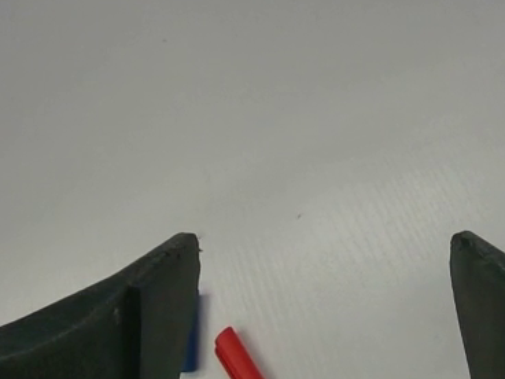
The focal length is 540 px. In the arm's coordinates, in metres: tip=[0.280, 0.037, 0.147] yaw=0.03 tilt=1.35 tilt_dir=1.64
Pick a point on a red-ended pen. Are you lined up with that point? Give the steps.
Red-ended pen: pixel (231, 352)
Where the gripper would land if lowered straight down: (372, 334)
Error right in the picture ≈ -0.069 m
Error up in the picture ≈ -0.009 m
Picture right, in the arm's axes = (cos(yaw), sin(yaw)) = (cos(0.03), sin(0.03)) = (1.000, 0.030)
Picture up, in the arm's axes = (-sin(yaw), cos(yaw)) = (-0.030, 1.000)
Move = error right × picture right + error up × picture up = -0.069 × (1.000, 0.030) + (-0.009) × (-0.030, 1.000) = (-0.069, -0.011) m
Target = tip + move = (0.280, 0.037) + (-0.069, -0.011) = (0.211, 0.026) m
Length of the move = √((-0.069)² + (-0.011)²) = 0.070 m
Lined up (within 0.02 m)? 0.070 ≥ 0.02, so no
